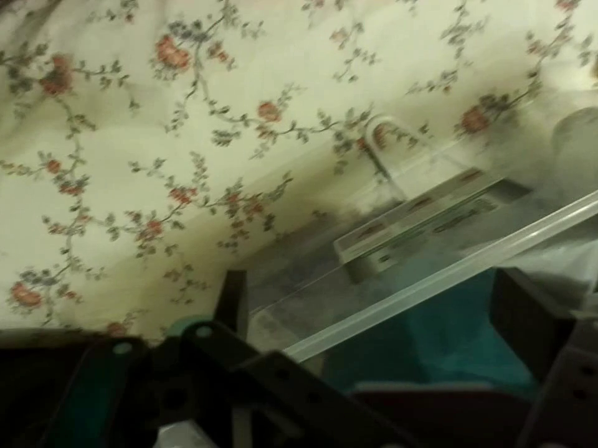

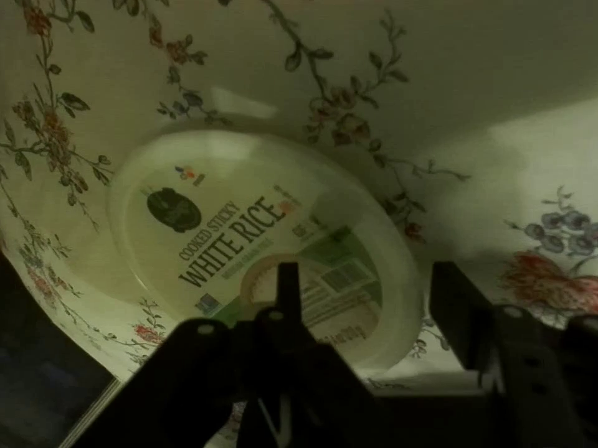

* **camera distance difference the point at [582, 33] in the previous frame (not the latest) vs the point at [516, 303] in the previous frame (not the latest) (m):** 0.349
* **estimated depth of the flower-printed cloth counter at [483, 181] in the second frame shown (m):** 0.145
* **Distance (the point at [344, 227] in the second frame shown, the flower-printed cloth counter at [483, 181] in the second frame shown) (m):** 0.047
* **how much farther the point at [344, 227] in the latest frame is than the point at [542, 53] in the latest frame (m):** 0.044
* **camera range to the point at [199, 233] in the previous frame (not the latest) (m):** 0.526
